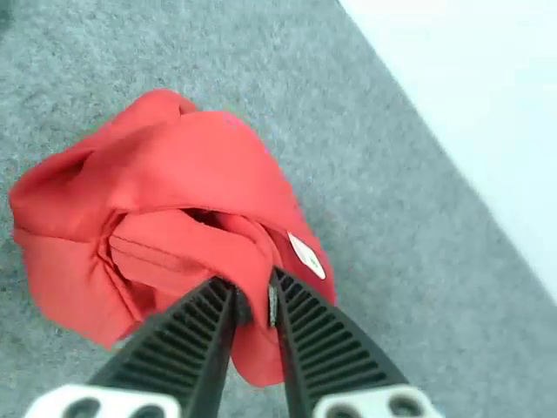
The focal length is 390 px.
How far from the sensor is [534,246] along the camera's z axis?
0.46 metres

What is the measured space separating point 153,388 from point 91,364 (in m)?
0.24

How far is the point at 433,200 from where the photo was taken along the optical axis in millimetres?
435

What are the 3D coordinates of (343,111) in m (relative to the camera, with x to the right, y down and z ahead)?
(0.059, -0.102, 0.408)

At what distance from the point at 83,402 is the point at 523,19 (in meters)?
0.39

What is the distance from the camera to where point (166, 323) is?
0.10 meters

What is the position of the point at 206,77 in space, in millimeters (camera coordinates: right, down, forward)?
(-72, -120, 355)

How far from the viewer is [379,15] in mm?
411

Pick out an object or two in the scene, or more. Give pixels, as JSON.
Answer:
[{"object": "red shirt", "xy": [173, 173]}]

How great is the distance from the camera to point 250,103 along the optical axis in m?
0.37

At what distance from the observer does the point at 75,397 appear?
0.232ft

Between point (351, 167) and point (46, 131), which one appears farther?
point (351, 167)

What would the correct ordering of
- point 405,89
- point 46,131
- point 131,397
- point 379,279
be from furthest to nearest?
point 405,89 → point 379,279 → point 46,131 → point 131,397

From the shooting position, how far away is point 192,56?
1.159ft

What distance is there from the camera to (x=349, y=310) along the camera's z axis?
0.37m

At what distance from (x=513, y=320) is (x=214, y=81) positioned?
1.371 ft

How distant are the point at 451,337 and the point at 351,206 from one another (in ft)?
0.58

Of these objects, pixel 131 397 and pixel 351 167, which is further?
pixel 351 167
